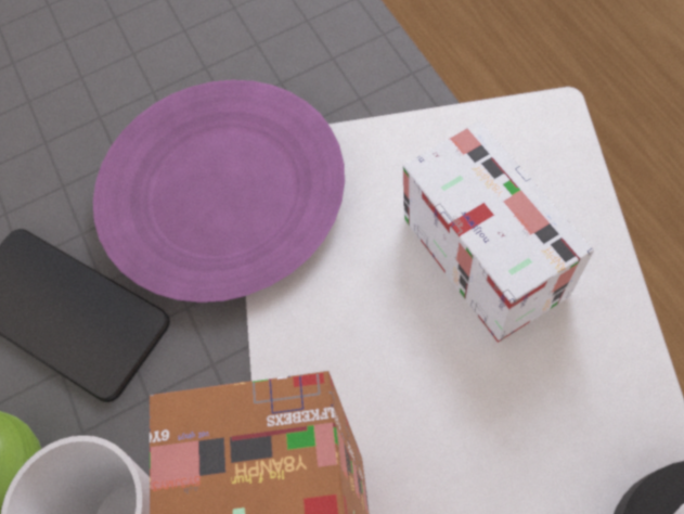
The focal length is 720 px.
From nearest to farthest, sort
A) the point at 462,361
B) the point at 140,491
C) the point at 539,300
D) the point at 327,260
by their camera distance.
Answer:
1. the point at 140,491
2. the point at 539,300
3. the point at 462,361
4. the point at 327,260

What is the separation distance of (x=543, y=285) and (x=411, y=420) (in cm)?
12.8

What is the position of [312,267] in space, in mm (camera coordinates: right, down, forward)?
(-22, 8, 540)

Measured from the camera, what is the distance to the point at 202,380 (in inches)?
20.20

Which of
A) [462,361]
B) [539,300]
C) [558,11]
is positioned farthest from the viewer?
[558,11]

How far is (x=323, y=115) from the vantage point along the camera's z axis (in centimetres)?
60.1

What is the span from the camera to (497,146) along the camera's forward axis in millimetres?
479

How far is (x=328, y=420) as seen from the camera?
279mm

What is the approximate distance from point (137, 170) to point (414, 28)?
37.92 inches

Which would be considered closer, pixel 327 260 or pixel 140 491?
pixel 140 491

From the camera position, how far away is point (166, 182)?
579 mm

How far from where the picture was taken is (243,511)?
267mm

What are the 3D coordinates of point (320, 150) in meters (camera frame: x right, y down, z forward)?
(-0.017, -0.085, 0.567)

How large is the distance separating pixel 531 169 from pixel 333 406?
33.8 cm

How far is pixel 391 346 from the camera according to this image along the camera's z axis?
509 mm

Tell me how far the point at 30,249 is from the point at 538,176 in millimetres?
400

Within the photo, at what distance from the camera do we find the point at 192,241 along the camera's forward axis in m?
0.554

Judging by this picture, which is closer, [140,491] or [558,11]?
[140,491]

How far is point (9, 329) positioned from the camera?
535 mm

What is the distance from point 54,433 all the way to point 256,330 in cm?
15.8

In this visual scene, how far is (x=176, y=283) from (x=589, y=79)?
0.651 metres

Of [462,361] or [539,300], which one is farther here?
[462,361]

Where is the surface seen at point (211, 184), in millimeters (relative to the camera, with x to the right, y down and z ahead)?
(-104, -58, 574)
